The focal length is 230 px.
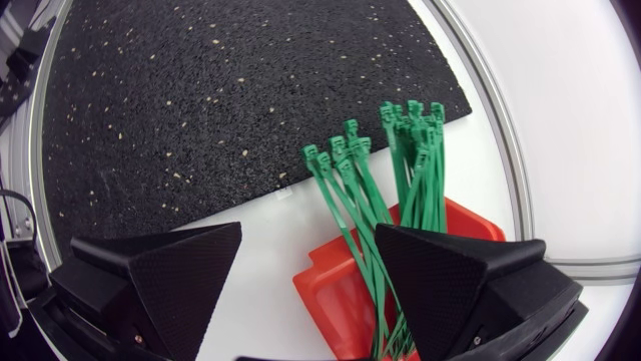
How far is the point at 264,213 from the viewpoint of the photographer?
0.654 feet

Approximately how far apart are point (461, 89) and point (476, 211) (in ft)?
0.620

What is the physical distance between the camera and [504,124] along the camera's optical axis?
29.8cm

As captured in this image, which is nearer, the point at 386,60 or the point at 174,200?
the point at 174,200

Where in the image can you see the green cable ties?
(353, 215)

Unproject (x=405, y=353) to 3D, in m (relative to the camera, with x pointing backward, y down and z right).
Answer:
(-0.188, 0.220, 0.112)

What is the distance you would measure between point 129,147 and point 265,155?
0.438 feet

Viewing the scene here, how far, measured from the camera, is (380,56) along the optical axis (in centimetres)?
24.8

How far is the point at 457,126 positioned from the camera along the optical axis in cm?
28.5

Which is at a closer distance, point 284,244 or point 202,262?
point 202,262

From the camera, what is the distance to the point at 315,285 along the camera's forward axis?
133mm

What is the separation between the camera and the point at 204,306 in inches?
2.66

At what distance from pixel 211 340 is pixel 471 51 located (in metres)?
0.574

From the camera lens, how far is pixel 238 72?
0.199 meters

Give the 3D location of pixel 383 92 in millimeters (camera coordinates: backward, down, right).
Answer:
(-239, -87, 81)

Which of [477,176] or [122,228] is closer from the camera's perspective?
[122,228]

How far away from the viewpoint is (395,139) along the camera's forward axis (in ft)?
0.486

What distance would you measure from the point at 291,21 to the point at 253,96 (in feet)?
0.362

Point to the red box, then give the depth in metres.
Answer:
(333, 292), 0.197 metres
